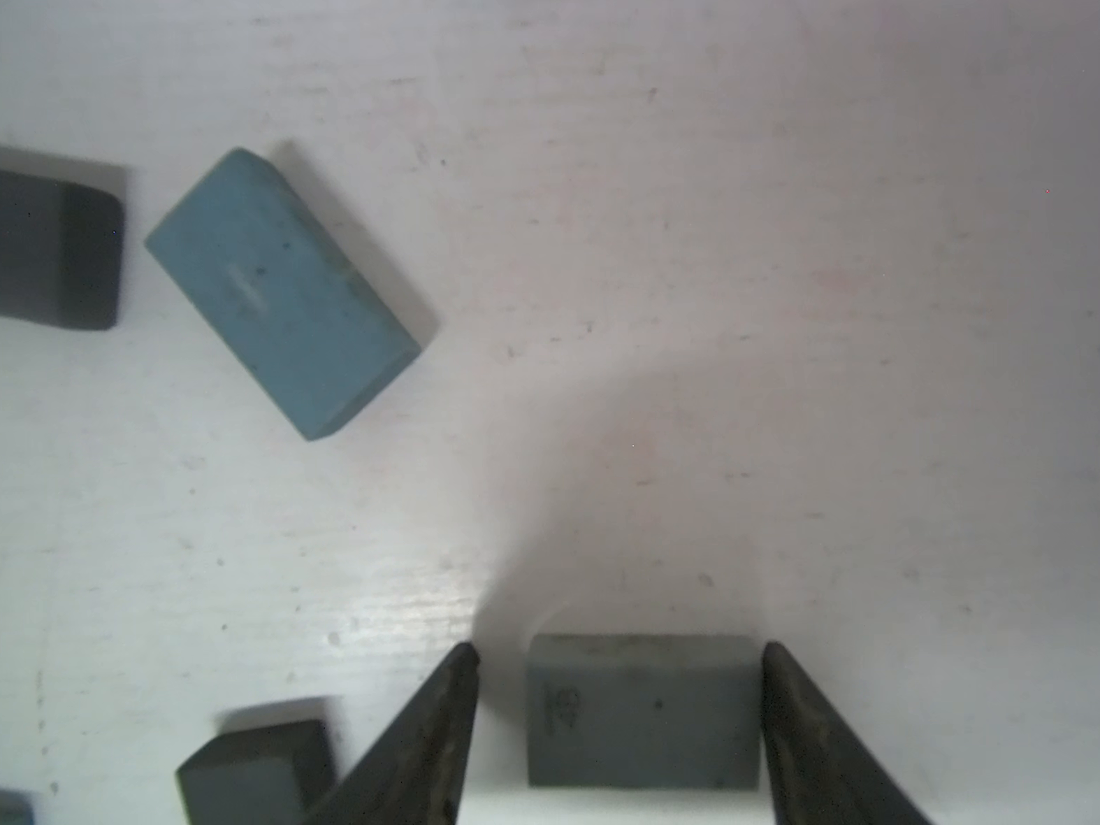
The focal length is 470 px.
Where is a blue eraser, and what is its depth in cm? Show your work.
Location: (283, 291)
Edge pixels: (223, 341), (337, 245)
Apparent size = sqrt((337 - 223)**2 + (341 - 245)**2) = 149 px
Actual size ~ 2.5 cm
Distance from the camera = focal length * actual size / apparent size = 470 * 2.5 / 149 = 7.9 cm
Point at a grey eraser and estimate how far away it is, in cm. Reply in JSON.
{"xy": [643, 712], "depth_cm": 8.5}
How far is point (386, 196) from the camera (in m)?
0.087
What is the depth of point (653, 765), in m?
0.085
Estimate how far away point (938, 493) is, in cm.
9.2
